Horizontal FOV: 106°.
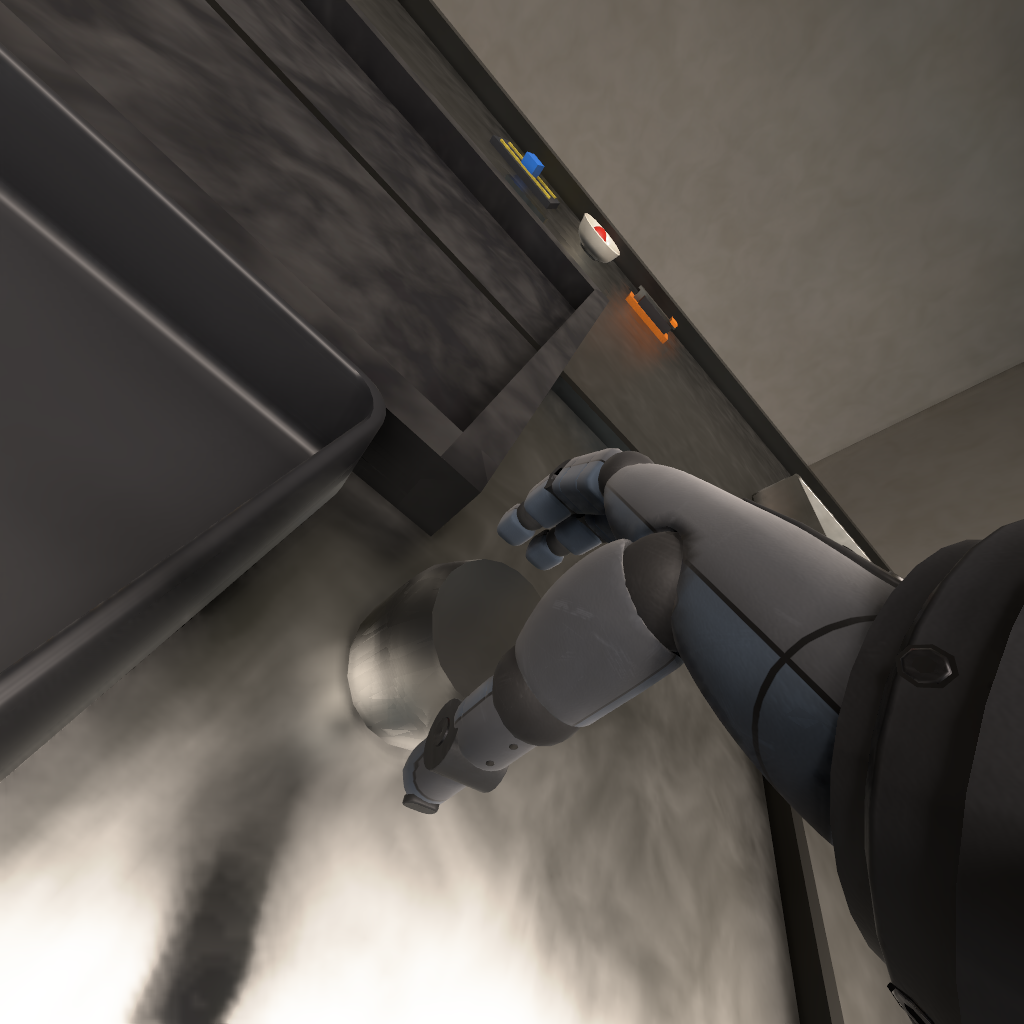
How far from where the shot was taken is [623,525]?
90 millimetres

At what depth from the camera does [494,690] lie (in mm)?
87

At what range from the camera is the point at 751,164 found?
4742mm

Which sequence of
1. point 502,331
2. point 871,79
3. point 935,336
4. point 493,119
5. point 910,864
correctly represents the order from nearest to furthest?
point 910,864
point 502,331
point 493,119
point 871,79
point 935,336

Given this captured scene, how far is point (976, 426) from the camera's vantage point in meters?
4.915

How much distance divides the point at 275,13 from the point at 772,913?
85.8 centimetres

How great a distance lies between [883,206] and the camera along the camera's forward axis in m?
4.606

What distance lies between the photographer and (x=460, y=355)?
0.291m

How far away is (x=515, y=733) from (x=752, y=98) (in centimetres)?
711.4

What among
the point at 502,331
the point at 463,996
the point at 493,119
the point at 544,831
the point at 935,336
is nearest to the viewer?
the point at 463,996

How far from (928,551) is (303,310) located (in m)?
6.449

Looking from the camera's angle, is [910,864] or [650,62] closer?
[910,864]

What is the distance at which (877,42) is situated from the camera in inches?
155.47

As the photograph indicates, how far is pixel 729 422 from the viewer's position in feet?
3.483

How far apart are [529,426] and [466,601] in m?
0.232

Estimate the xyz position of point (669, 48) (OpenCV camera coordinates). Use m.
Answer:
(1.830, -5.385, 4.401)

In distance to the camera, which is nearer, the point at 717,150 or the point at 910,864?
the point at 910,864

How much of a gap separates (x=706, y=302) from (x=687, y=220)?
1118mm

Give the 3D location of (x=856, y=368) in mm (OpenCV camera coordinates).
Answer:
(5124, -2134, 5635)

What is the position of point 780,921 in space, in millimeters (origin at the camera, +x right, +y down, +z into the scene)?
(174, 265, 245)

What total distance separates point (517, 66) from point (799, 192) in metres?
3.937

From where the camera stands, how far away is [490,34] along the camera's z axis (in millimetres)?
4782

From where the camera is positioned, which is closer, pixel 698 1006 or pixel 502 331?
pixel 698 1006
